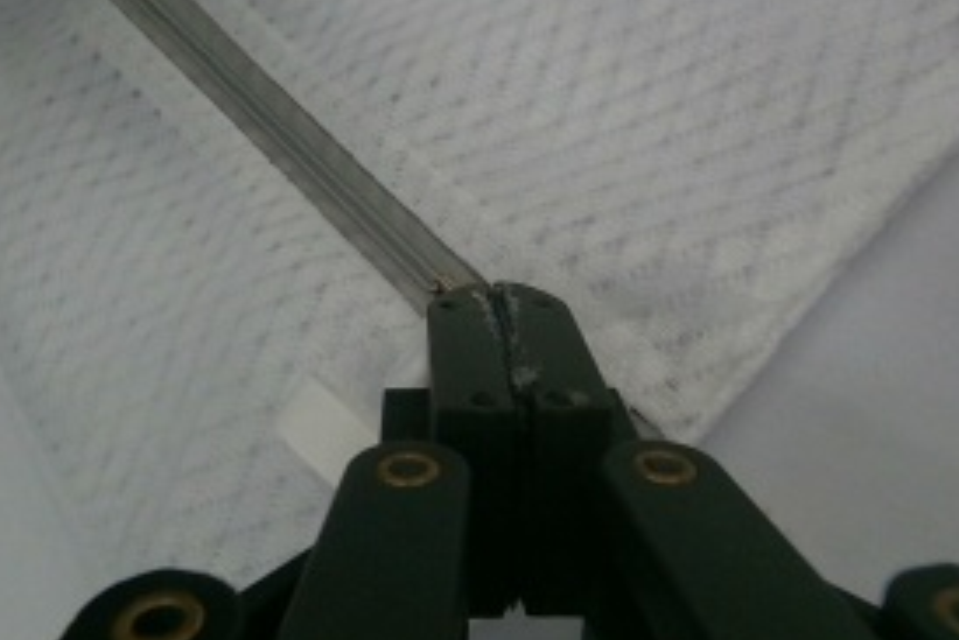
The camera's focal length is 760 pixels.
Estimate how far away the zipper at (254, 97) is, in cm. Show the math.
Physical span ≈ 1.2 cm
Edge pixels: (231, 121), (271, 82)
Span in the image = √((271 - 231)² + (121 - 82)²) = 56 px
Depth = focal length · physical span / span in the image = 760 · 1.2 / 56 = 16.3 cm
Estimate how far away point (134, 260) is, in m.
0.15
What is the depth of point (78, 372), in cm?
14.9
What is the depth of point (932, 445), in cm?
9.8
